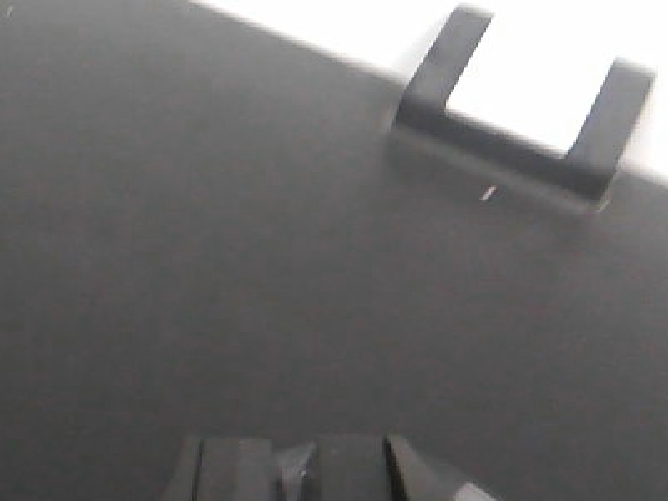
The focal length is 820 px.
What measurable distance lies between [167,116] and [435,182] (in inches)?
6.78

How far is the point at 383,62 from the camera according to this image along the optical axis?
65.9 centimetres

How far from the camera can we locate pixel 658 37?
579 millimetres

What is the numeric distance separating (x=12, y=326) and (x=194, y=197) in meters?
0.141

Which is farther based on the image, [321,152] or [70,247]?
[321,152]

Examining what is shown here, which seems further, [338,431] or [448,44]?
[448,44]

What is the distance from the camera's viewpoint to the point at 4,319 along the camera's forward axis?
0.323 m

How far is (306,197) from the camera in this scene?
0.468m

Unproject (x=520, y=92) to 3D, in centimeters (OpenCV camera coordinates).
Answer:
(12.5, -10.6, 57.0)

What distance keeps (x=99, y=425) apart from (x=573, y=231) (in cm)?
33.2

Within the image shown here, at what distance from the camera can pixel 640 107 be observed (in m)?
0.577

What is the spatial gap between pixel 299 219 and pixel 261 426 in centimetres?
15.9

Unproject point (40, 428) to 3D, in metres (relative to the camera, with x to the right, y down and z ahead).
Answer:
(-0.102, 0.062, 0.282)

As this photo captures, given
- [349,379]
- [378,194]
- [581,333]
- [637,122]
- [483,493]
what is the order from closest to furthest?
[483,493] < [349,379] < [581,333] < [378,194] < [637,122]

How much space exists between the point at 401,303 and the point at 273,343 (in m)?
0.079

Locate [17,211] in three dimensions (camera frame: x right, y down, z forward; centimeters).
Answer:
(-15.1, -1.9, 38.7)

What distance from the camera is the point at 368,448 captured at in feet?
0.357

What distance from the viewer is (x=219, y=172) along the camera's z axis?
46.7 cm

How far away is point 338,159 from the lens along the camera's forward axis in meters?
0.517

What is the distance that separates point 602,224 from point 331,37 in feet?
0.865

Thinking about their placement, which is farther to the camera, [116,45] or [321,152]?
[116,45]

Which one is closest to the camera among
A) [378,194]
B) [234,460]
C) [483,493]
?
[234,460]

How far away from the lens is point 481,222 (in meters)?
0.497
